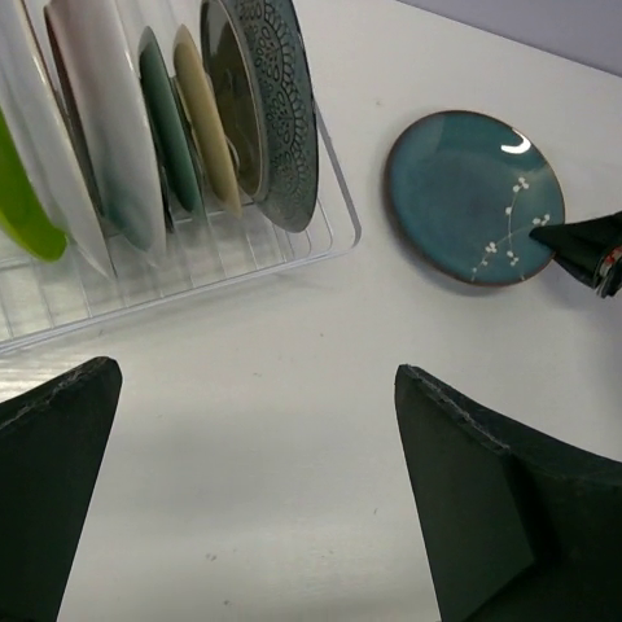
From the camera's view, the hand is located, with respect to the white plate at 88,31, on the right.
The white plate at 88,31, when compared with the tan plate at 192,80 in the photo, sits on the left.
